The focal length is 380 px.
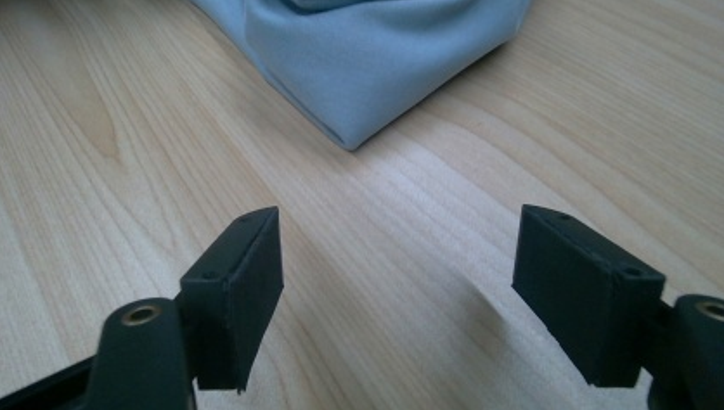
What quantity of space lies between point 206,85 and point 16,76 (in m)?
0.09

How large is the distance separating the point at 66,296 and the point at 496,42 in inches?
6.98

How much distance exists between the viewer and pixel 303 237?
0.12m

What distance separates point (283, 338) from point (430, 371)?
0.04 metres

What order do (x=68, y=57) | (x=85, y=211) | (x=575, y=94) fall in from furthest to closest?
(x=68, y=57) → (x=575, y=94) → (x=85, y=211)

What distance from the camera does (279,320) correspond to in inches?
4.32

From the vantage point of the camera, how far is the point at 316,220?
0.13 metres

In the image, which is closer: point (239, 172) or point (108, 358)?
point (108, 358)

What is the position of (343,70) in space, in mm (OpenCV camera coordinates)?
(-6, -46, 128)

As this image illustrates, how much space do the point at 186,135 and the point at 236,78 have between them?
0.115 feet

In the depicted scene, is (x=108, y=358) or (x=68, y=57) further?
(x=68, y=57)

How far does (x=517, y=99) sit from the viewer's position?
0.495ft

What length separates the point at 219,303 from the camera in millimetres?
63

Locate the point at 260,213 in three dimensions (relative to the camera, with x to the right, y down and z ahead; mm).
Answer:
(-24, 2, 90)

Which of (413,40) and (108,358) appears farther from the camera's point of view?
(413,40)

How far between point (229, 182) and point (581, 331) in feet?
0.38

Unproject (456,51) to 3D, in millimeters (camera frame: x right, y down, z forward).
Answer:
(35, -58, 140)

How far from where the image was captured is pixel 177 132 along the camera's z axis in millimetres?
148

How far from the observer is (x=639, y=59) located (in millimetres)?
159

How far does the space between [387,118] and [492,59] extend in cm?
6.2

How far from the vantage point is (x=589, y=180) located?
131 millimetres

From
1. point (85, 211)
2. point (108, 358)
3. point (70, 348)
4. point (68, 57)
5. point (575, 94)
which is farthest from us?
point (68, 57)

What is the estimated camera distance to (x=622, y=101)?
0.487 ft
